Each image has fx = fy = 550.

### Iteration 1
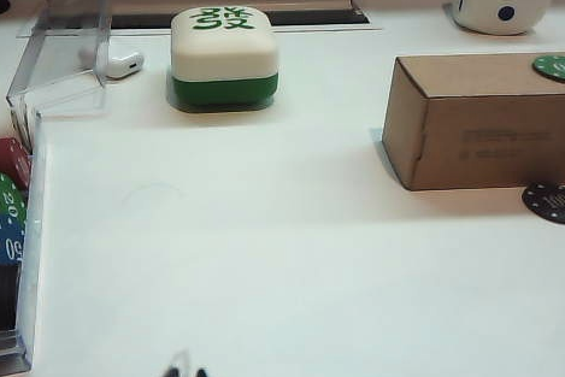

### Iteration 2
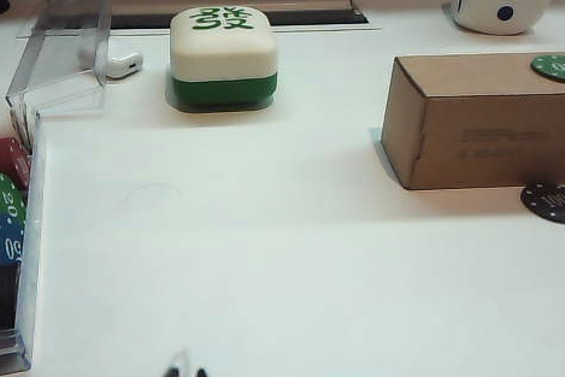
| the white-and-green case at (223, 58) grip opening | 8 centimeters |
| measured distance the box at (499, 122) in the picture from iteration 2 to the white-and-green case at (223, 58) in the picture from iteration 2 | 20 centimeters |
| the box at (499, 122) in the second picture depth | 33 centimeters |
